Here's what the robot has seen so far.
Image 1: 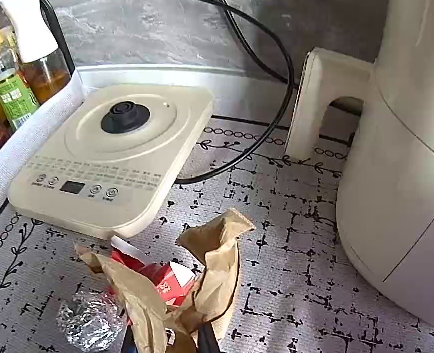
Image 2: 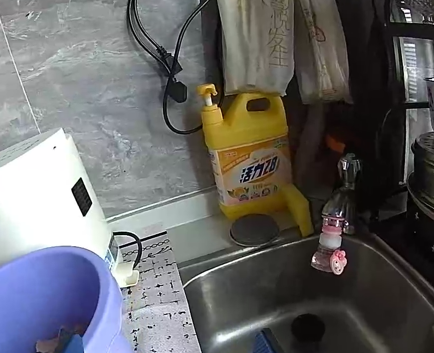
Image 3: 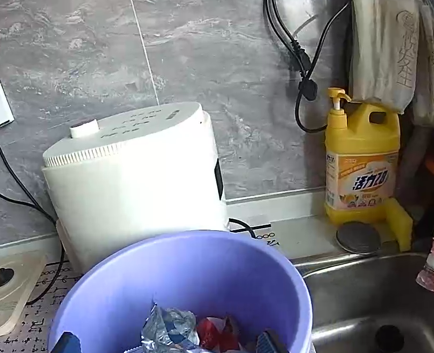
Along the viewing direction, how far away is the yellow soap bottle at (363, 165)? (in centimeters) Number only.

47.9

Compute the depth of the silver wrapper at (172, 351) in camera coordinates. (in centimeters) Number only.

19.4

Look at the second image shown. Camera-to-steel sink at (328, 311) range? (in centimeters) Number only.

48.3

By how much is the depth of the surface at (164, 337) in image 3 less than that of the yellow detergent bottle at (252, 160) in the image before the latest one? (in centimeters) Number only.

30.9

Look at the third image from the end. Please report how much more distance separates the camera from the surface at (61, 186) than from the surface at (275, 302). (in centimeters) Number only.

5.4

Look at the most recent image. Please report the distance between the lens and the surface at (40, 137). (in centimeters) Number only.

48.6

